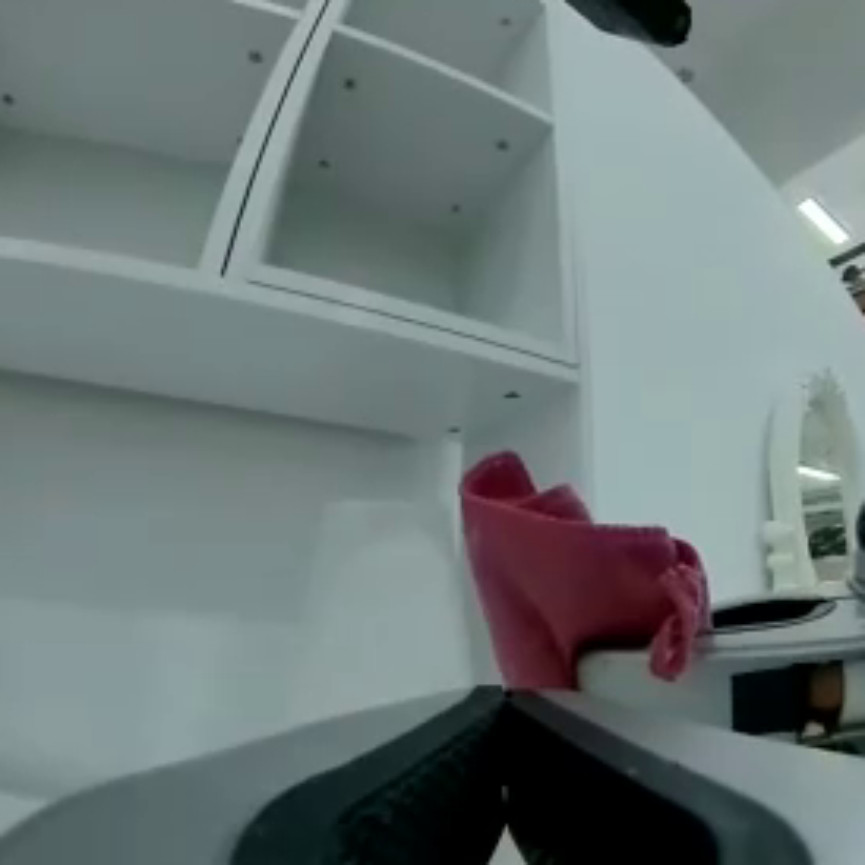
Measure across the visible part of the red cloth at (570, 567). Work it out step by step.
Real size ≈ 8.0 cm
Edges: (476, 574), (699, 558)
Apparent size = sqrt((699 - 476)^2 + (574 - 558)^2) = 224 px
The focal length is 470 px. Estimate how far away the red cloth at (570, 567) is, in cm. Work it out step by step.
Depth = focal length * real size / apparent size = 470 * 8.0 / 224 = 16.8 cm
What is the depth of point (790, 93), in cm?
317.3
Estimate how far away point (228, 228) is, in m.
0.27
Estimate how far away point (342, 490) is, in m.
0.51
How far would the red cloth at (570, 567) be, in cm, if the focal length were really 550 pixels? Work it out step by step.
Depth = focal length * real size / apparent size = 550 * 8.0 / 224 = 19.6 cm
